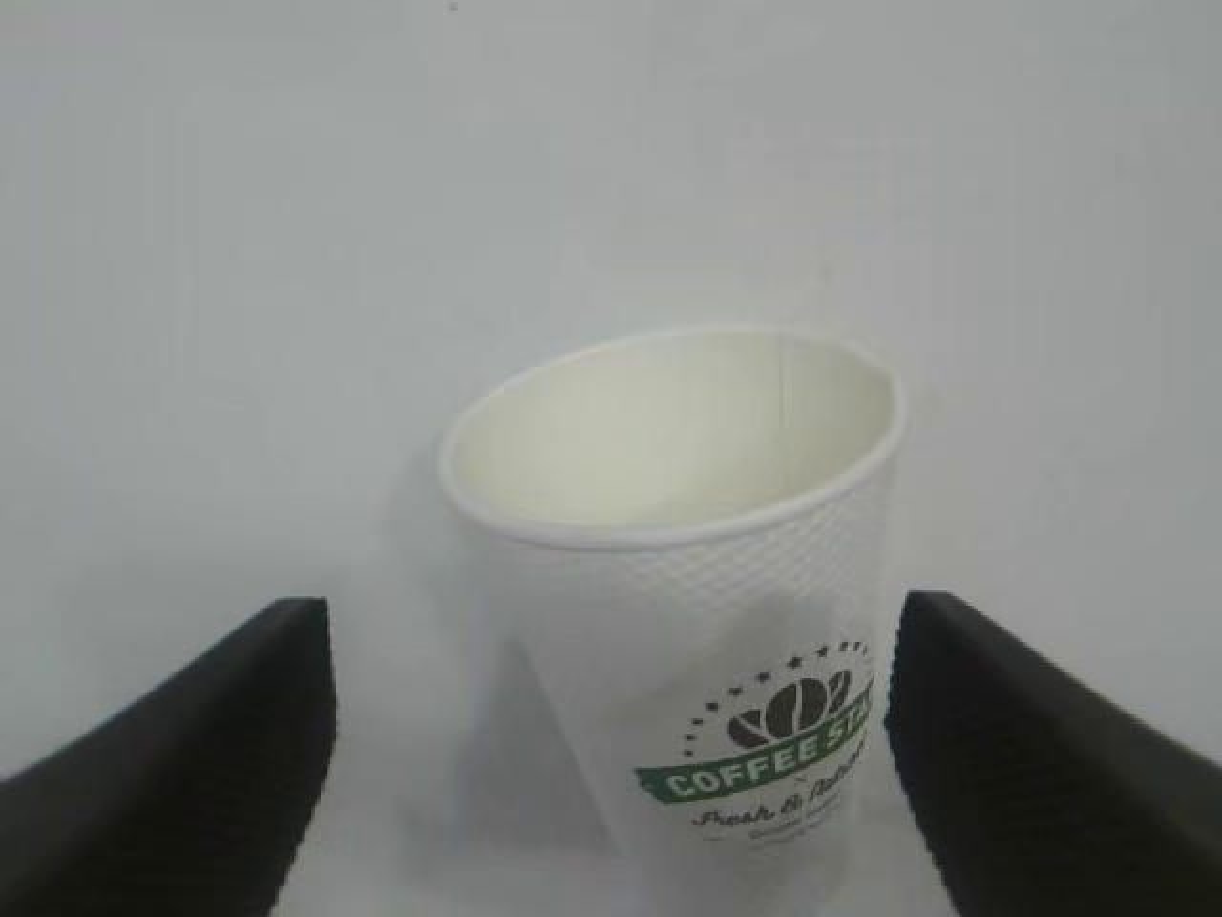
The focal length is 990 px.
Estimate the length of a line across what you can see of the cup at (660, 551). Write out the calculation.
True size ≈ 12.7 cm
Endpoints: (628, 852), (684, 331)
Apparent size = sqrt((684 - 628)^2 + (852 - 331)^2) = 524 px
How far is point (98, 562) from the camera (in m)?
0.342
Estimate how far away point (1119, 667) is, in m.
0.266
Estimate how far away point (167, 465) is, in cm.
31.9
